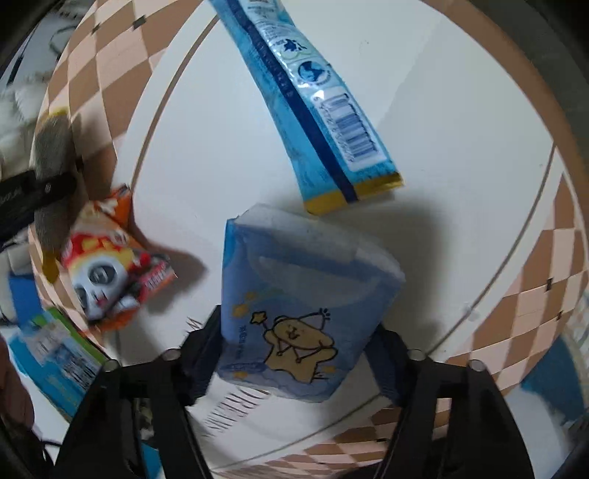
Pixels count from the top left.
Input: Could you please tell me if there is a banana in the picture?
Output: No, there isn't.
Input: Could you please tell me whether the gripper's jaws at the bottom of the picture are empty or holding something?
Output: The jaws are holding a light blue packet between them.
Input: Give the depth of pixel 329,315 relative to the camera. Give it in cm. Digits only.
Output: 7.8
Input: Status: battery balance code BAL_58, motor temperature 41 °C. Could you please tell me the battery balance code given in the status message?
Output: The battery balance code is BAL_58.
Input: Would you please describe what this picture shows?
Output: A black gripper holds a light blue packet with a yellow cartoon character over a white and brown checkered surface, with a blue stick-shaped packet, an orange-red wrapper and other items nearby.
